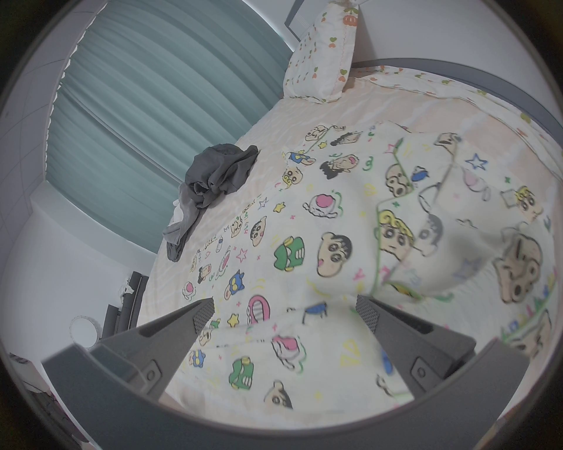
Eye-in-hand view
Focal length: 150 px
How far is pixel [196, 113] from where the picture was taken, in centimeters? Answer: 105.2 cm
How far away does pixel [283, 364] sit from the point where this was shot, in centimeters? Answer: 11.9 cm
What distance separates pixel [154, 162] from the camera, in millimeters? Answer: 1223 mm
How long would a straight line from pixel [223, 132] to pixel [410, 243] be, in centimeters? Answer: 156.6 cm
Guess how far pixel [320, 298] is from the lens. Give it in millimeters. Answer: 137 mm
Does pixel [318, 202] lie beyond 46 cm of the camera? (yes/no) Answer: no
